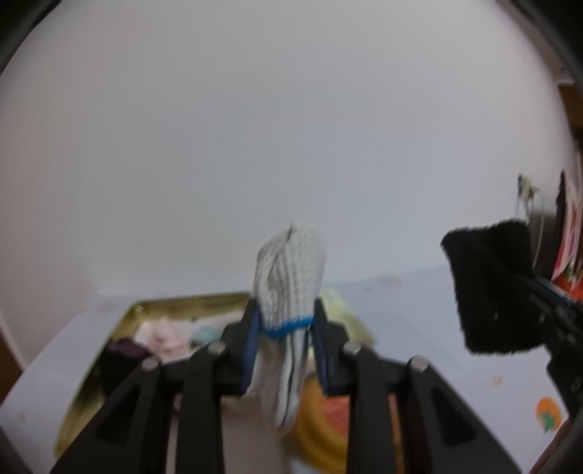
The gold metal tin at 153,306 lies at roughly 12 inches from the camera.
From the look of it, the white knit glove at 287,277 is 4 inches from the camera.
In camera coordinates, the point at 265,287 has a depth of 5 inches.
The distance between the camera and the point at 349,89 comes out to 14 inches.
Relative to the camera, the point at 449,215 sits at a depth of 18 inches.
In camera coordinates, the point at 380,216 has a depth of 17 inches.
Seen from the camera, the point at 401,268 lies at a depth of 19 inches.
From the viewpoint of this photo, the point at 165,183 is 14 inches away.
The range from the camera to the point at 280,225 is 16 inches.
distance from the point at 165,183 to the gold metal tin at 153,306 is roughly 8 inches
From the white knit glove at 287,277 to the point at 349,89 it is 16 inches.
